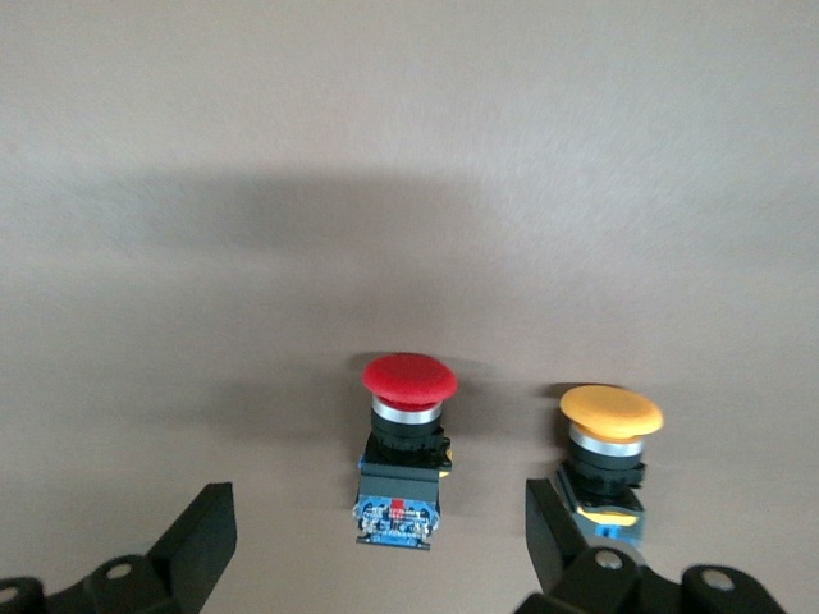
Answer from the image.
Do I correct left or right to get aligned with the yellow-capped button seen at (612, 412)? For the yellow-capped button seen at (612, 412), it's right.
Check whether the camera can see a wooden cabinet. nope
